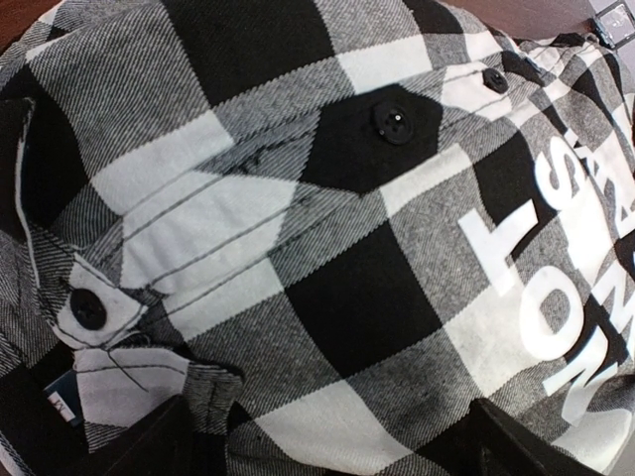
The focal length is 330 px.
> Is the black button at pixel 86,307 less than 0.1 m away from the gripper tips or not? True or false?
true
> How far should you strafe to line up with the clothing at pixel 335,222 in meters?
right 0.001 m
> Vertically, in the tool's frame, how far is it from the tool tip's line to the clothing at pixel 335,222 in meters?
up 0.058 m
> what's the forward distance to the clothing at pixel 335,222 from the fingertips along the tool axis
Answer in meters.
~0.015 m
